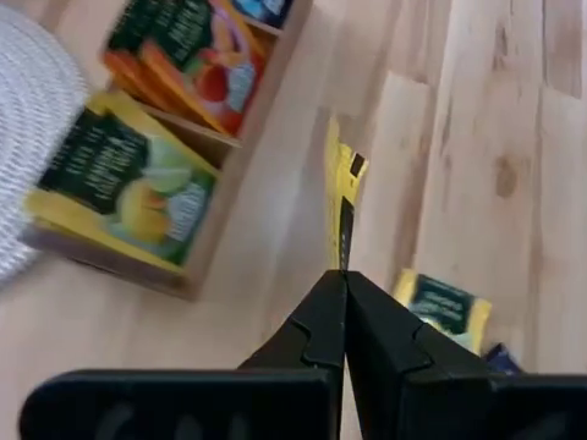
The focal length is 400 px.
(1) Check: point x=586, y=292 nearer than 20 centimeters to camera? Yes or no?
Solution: No.
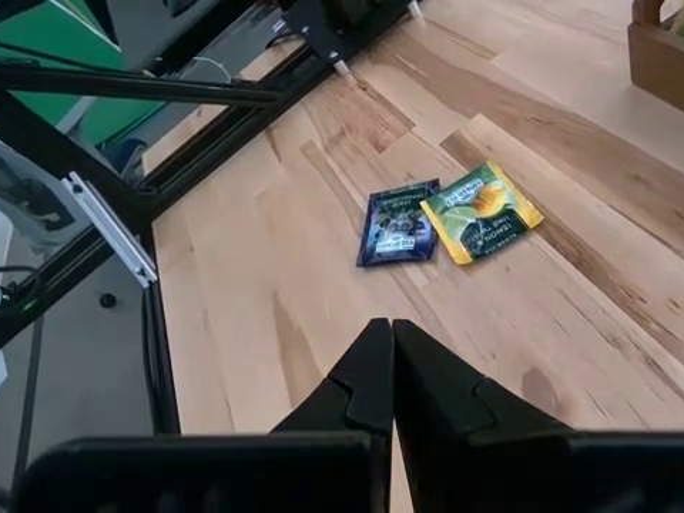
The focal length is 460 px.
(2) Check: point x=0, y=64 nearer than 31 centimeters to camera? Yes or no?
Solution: No.
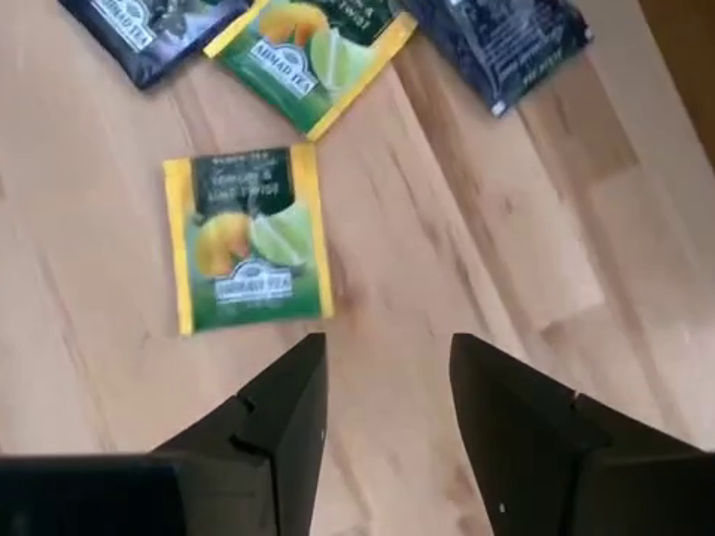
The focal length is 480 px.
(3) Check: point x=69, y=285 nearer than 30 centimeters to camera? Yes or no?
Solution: Yes.
